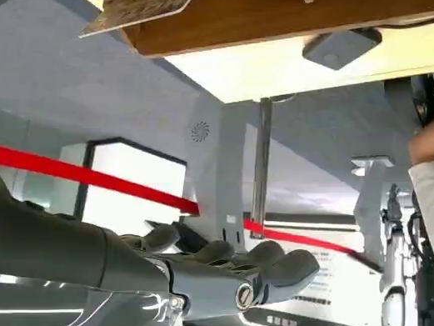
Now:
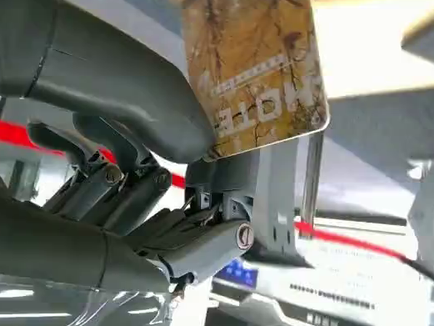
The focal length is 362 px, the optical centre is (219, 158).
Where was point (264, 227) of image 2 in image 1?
[212, 228]
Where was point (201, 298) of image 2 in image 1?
hidden
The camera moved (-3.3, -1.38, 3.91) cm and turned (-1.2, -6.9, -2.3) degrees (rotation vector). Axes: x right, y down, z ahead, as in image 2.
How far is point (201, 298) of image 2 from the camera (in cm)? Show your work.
In image 1: hidden, so can't triangulate
Depth ≈ 401.5 cm
